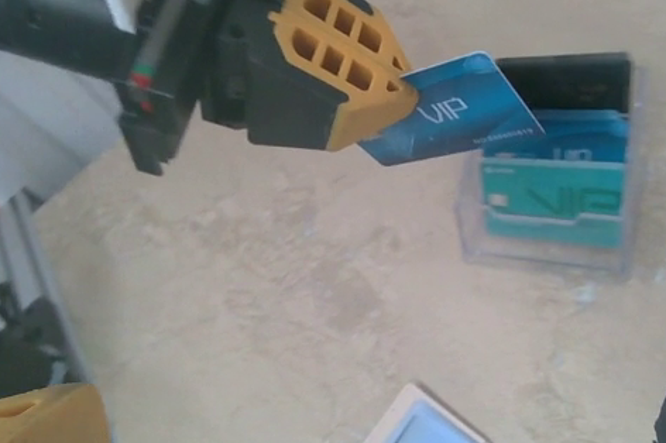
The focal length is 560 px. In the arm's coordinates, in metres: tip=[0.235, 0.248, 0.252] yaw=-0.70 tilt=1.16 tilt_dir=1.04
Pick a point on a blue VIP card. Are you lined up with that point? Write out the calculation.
Blue VIP card: at (469, 109)
Going straight down, the gripper lands: below the image
Gap right in the image: about 0.011 m
Gap up in the image: about 0.139 m
Image right, in the arm's axes = (cos(yaw), sin(yaw)) = (cos(-0.70), sin(-0.70)) = (0.765, -0.644)
Image up, in the arm's axes = (-sin(yaw), cos(yaw)) = (0.644, 0.765)
Move = gap right * image right + gap up * image up = 0.011 * (0.765, -0.644) + 0.139 * (0.644, 0.765) = (0.098, 0.099) m
Goal = tip + move = (0.235, 0.248) + (0.098, 0.099) = (0.333, 0.347) m
Distance to move = sqrt(0.098^2 + 0.099^2) = 0.139 m
Lined up (within 0.02 m)? 0.139 >= 0.02, so no
